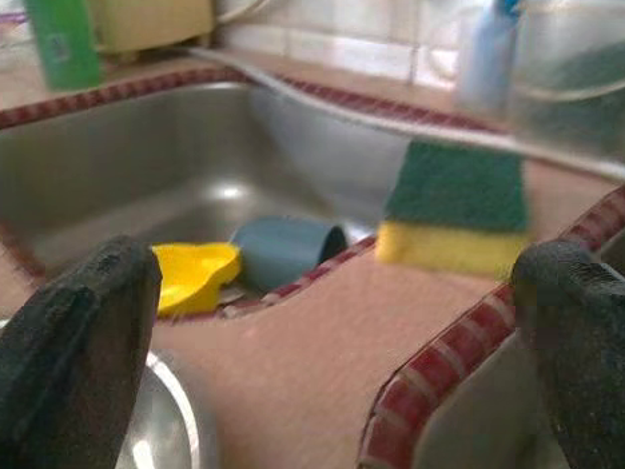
Prompt: What distance separates the spot at pixel (110, 418) from the camera?
Response: The spot at pixel (110, 418) sits 0.076 metres from the camera.

Prompt: Which object lies further away from the lens, the spot at pixel (469, 398) or the spot at pixel (265, 126)?
Response: Between the spot at pixel (265, 126) and the spot at pixel (469, 398), the one that lies farther from the camera is the spot at pixel (265, 126).

Prompt: What distance separates the spot at pixel (103, 14) from the camera?
Response: The scene depth at the spot at pixel (103, 14) is 0.576 metres.

Prompt: Estimate the camera's range to the spot at pixel (414, 124).
Response: Judging by eye, the spot at pixel (414, 124) is 0.433 metres from the camera.

